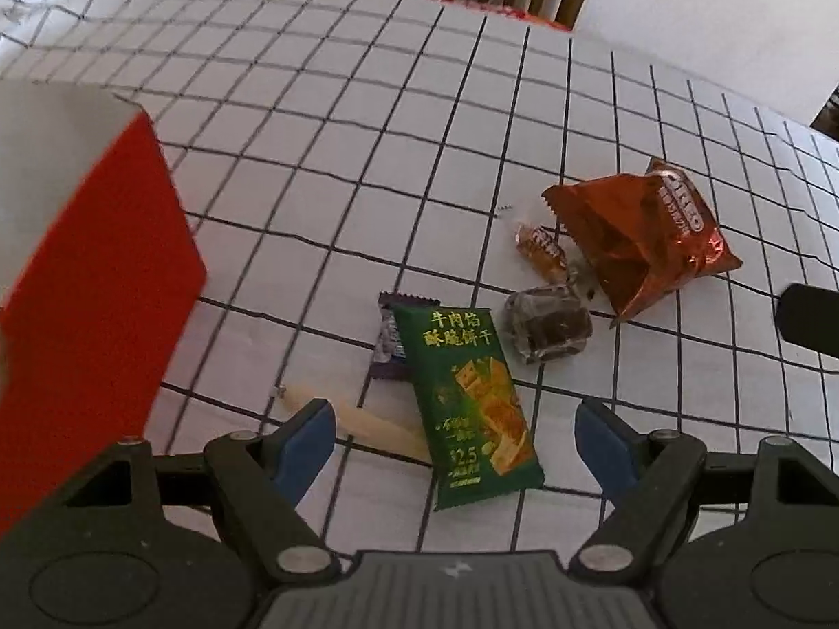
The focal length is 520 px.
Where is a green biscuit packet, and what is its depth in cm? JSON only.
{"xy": [474, 423], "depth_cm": 19.9}
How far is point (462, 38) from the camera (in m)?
0.38
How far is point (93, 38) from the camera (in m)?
0.34
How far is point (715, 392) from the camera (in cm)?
24.6
